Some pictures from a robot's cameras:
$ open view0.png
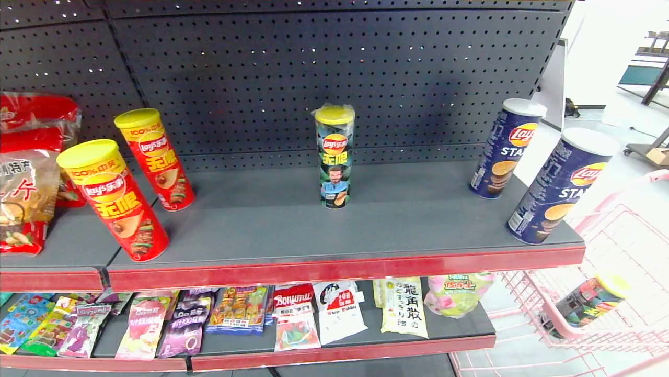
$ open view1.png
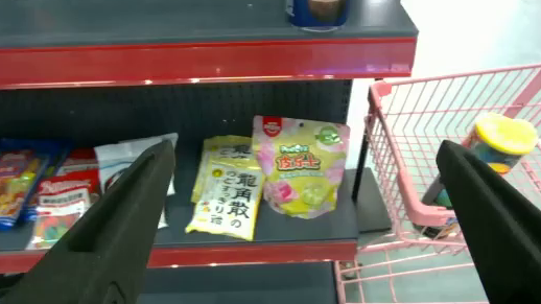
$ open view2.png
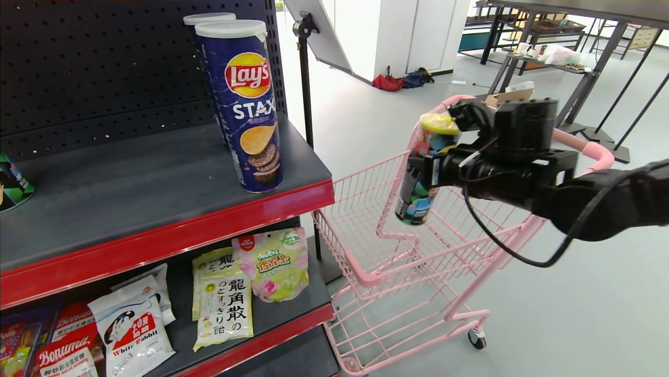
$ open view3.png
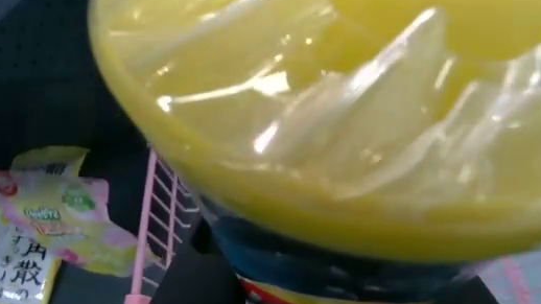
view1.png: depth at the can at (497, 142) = 40.1 cm.
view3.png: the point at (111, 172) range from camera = 59.1 cm.
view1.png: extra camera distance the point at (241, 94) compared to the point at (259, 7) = 35.7 cm.
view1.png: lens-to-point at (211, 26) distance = 37.0 cm.
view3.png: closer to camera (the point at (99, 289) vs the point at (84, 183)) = The point at (84, 183).
